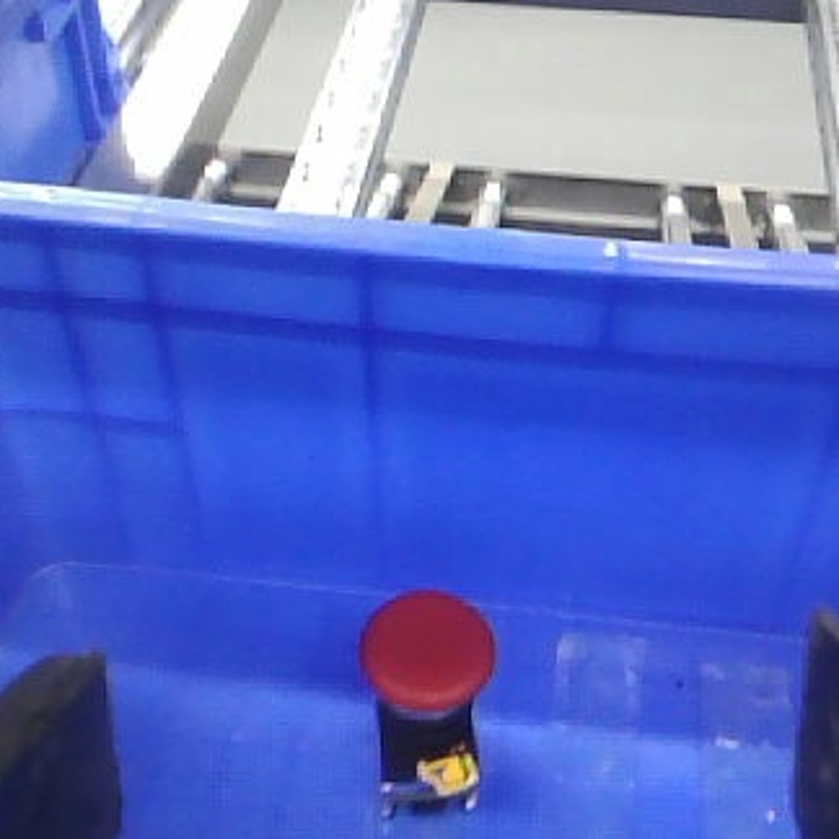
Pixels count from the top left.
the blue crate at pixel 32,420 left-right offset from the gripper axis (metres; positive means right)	-0.132
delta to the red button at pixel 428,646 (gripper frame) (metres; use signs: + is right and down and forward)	(-0.003, 0.122, 0.209)
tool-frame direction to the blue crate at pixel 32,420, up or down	down
